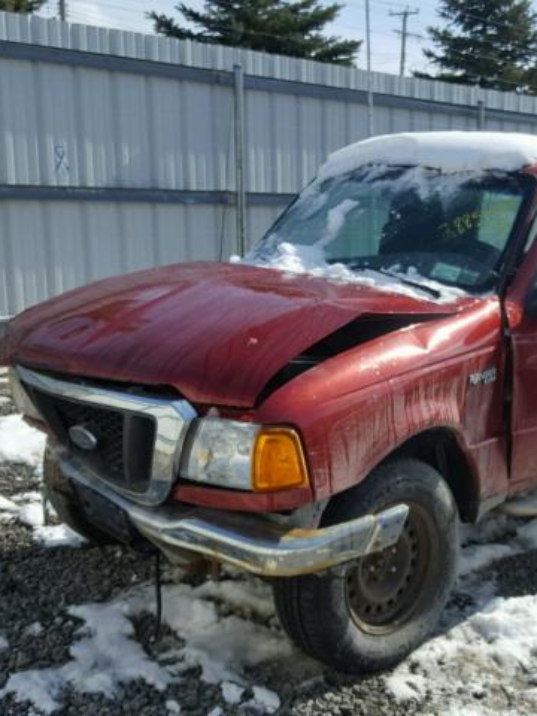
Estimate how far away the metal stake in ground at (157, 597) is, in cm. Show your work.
Edge pixels: (157, 553), (157, 640)
Actual span ~ 33.4 cm
Span in the image = 640 - 553 = 87 px
Focal length ~ 850 px
Depth = focal length * actual span / span in the image = 850 * 33.4 / 87 = 326.3 cm
